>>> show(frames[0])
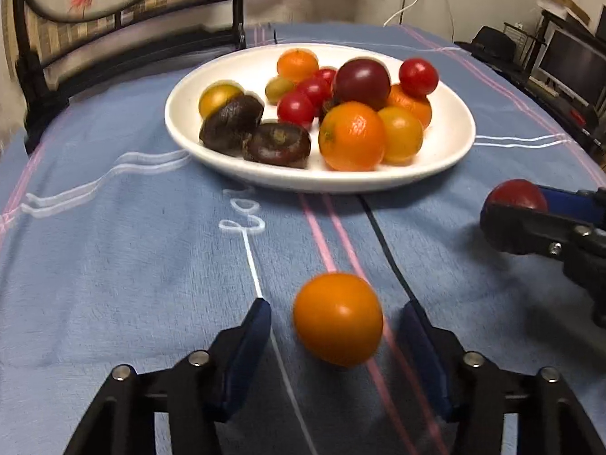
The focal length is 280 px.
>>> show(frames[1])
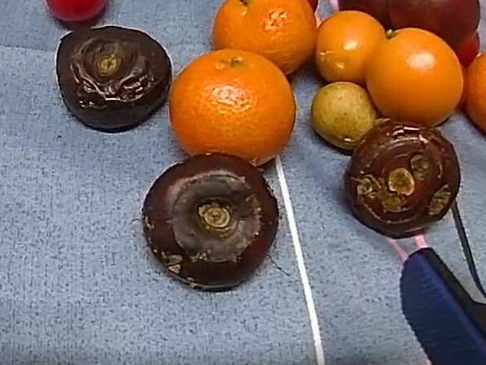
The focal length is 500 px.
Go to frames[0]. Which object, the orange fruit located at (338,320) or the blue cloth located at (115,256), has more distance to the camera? blue cloth
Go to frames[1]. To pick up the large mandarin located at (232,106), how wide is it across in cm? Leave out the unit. 4.4
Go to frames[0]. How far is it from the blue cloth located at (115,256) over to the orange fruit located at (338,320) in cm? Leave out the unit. 13.3
